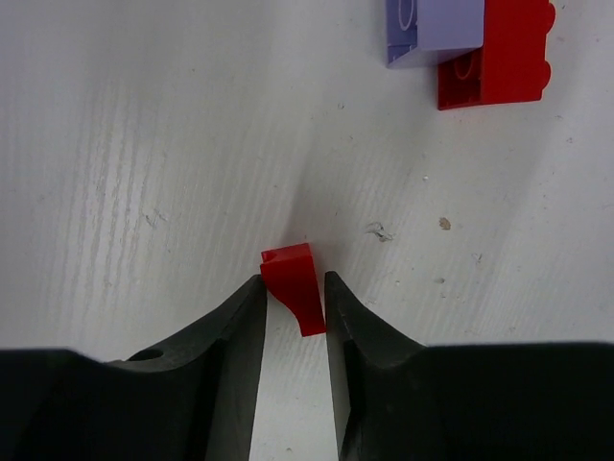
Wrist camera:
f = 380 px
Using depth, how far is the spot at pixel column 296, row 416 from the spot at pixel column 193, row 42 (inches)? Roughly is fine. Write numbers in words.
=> Six inches.
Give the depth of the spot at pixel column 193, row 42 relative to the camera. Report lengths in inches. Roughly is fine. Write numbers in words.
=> Five inches.
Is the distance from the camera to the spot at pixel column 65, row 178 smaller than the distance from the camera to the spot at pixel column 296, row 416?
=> Yep.
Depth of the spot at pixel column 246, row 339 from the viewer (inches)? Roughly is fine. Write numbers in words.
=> Four inches.
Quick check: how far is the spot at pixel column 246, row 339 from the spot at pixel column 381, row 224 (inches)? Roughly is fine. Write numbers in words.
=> Three inches.
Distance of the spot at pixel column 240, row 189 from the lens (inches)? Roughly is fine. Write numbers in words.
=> Six inches.
